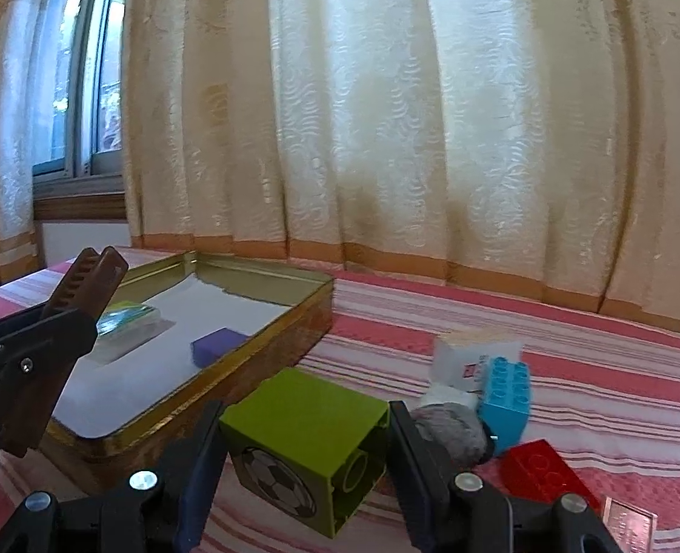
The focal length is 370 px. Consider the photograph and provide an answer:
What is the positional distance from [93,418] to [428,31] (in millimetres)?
566

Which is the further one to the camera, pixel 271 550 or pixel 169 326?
pixel 169 326

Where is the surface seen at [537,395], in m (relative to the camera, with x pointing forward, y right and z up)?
(0.271, 0.170, -0.094)

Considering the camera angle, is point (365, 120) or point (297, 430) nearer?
point (297, 430)

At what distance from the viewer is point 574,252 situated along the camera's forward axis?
0.475 meters

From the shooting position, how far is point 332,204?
546 mm

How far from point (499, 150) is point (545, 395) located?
0.333 metres

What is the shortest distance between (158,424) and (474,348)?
22.2cm

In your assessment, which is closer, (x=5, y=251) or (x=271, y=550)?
(x=271, y=550)

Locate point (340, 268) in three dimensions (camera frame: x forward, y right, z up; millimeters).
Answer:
(571, 2, 13)

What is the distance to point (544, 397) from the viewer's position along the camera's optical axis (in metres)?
0.269

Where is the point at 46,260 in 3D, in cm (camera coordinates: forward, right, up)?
(81.4, -82.0, 6.8)

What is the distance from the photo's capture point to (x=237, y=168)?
1.828 ft

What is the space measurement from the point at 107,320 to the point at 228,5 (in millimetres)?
509

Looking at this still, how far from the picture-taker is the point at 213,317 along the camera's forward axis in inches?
14.08

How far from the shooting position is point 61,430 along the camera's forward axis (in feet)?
0.396

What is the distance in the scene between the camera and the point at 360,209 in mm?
554

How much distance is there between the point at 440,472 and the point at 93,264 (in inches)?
6.06

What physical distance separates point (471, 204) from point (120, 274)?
1.540ft

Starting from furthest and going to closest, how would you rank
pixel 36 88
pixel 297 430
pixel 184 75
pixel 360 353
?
pixel 36 88
pixel 184 75
pixel 360 353
pixel 297 430

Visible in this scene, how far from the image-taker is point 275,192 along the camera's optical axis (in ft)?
1.839

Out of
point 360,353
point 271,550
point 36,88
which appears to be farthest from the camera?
point 36,88

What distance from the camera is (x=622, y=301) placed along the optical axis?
46.3 centimetres
